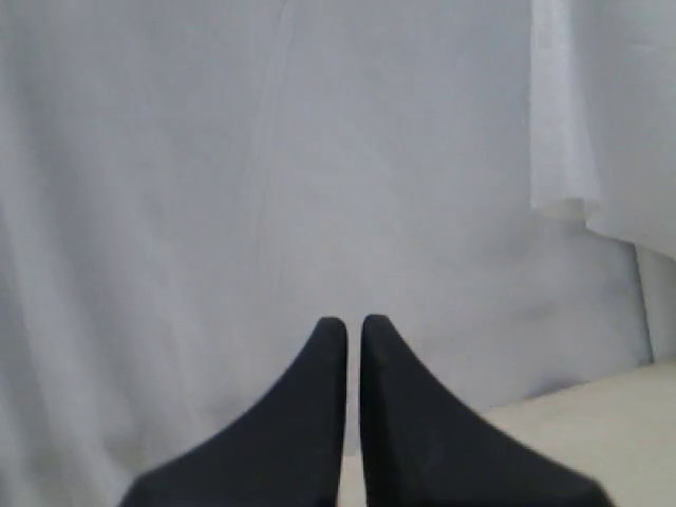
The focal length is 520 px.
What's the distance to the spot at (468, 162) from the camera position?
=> 72.0 centimetres
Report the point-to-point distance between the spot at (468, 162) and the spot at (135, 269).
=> 48.6 centimetres
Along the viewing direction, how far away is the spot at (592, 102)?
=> 63.3 centimetres
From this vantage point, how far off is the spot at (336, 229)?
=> 72.8 centimetres
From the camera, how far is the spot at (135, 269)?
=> 73.0 centimetres
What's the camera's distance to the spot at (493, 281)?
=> 73.3 centimetres
